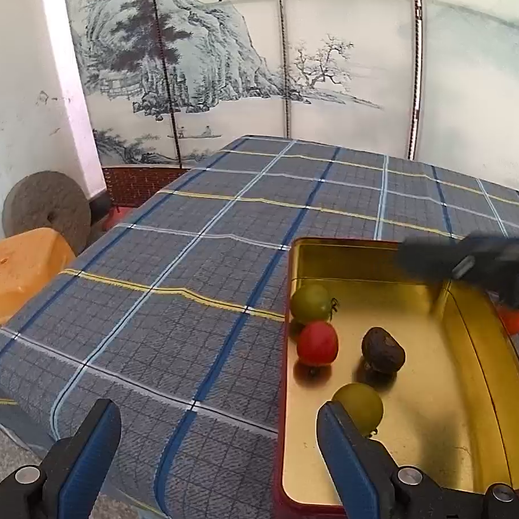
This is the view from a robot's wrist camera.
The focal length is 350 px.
Q: If the camera pans steadily, which direction, right or left, keeps the dark wrinkled fruit near x=381, y=349 in view the longest?
A: right
Q: Should the camera pan right to bring the dark wrinkled fruit near x=381, y=349 to the centre of the shot?
A: yes
